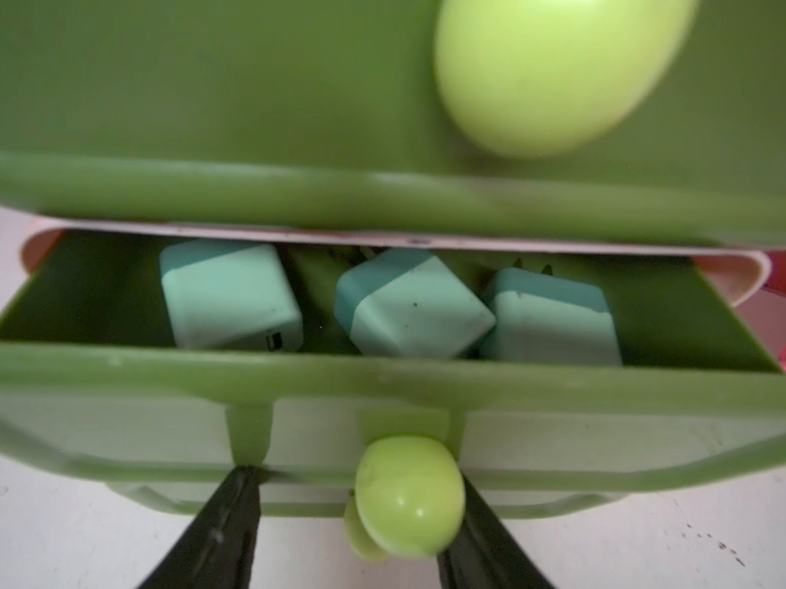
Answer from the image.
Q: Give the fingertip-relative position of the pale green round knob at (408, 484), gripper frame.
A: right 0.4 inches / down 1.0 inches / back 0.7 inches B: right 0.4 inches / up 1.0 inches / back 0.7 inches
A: B
